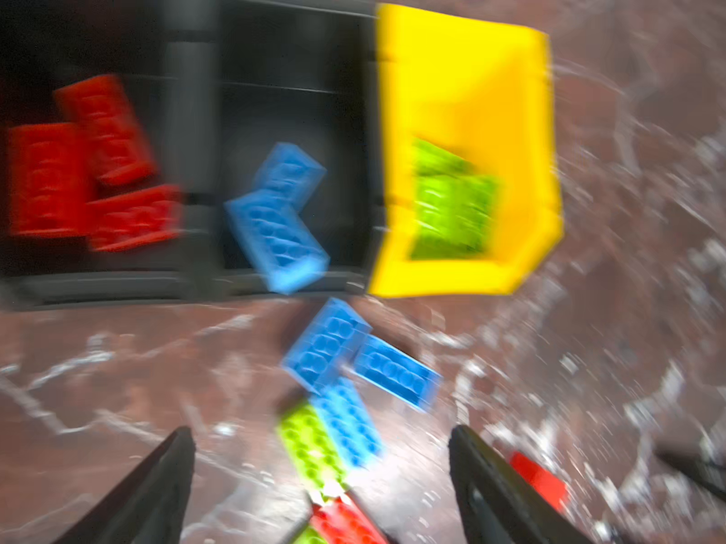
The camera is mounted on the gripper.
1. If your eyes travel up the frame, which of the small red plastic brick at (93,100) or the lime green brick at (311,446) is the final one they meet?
The small red plastic brick.
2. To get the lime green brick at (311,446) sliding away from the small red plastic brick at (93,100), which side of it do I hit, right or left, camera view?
Left.
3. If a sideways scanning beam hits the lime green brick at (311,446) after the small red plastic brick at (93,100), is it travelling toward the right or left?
Right.
